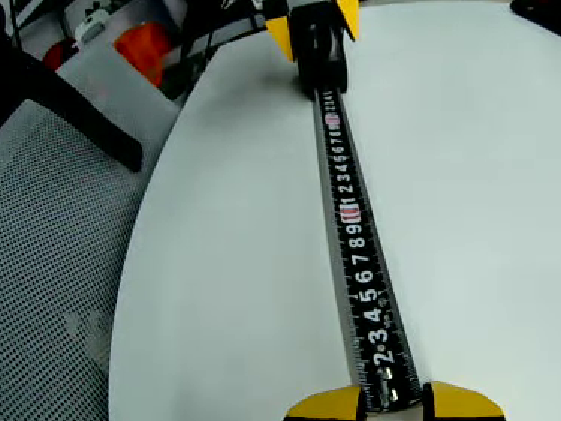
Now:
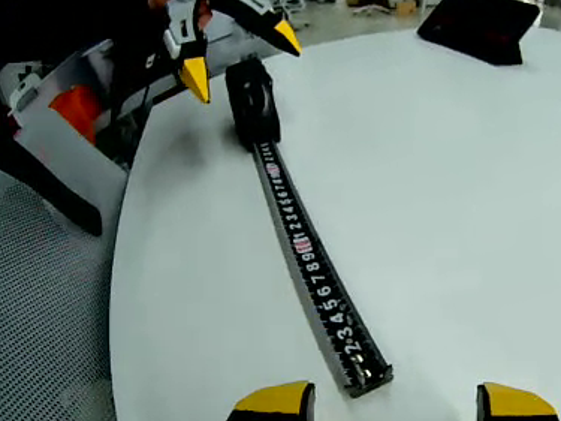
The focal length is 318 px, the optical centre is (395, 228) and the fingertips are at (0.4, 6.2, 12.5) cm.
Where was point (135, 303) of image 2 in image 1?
[156, 250]
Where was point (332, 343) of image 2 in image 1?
[360, 346]
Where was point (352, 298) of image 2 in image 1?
[395, 291]
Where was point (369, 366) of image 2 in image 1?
[398, 386]
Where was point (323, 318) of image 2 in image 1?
[356, 311]
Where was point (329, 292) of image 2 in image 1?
[370, 280]
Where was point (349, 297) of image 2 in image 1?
[392, 290]
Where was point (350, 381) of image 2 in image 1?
[371, 400]
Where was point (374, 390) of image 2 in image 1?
[397, 413]
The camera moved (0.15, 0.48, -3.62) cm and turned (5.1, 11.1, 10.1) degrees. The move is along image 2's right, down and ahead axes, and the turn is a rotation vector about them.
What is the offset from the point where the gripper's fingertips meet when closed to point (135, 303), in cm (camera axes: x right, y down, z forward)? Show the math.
Match in image 1: (156, 250)
Lens distortion: too large to triangulate
Depth ~ 18.2 cm
Right of the camera ~ -20.4 cm
Down from the camera ~ 5.9 cm
Offset = (right, down, depth) - fingertips = (-20.4, 5.9, 18.2) - (0.4, 6.2, 12.5) = (-20.8, -0.3, 5.7) cm
Between the fingers? no
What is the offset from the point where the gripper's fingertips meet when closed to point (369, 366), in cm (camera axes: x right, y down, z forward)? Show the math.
Match in image 1: (398, 386)
Lens distortion: large, but it mostly cancels out here
Corrected for the turn = (398, 386) rotated by (-5.1, -11.1, -10.1) degrees = (367, 427)
Disparity in y = 427 - 366 = 61 px
Pixels from centre = 427 - 228 = 199 px
Depth = (focal length * move down - pixels from centre * move ahead) / disparity = (318 * 0.48 - 199 * (-3.62)) / 61 = (152.64 - (-720.38)) / 61 = 873.02 / 61 = 14.3 cm
Right of the camera ~ -1.3 cm
Down from the camera ~ 6.7 cm
Offset = (right, down, depth) - fingertips = (-1.3, 6.7, 14.3) - (0.4, 6.2, 12.5) = (-1.7, 0.5, 1.8) cm
Between the fingers? no
